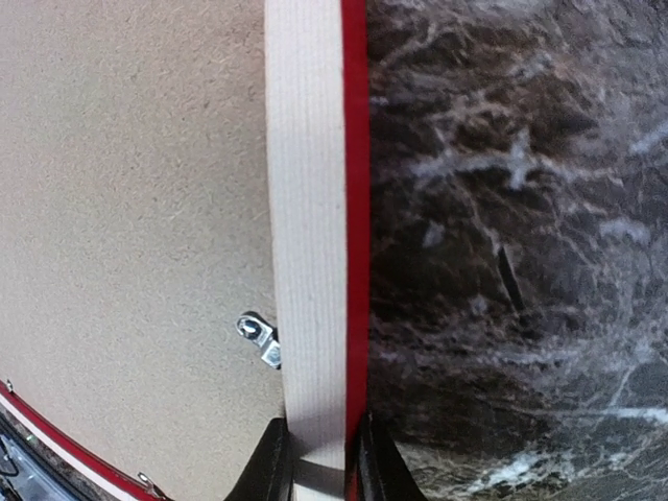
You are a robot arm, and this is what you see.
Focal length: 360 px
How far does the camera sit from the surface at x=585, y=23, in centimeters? about 5.4 centimeters
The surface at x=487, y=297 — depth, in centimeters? about 7.8 centimeters
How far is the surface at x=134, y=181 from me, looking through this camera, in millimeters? about 100 millimeters
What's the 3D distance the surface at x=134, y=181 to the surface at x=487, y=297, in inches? about 4.2 inches
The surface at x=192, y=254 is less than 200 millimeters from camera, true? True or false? true
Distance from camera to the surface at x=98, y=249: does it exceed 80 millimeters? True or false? true
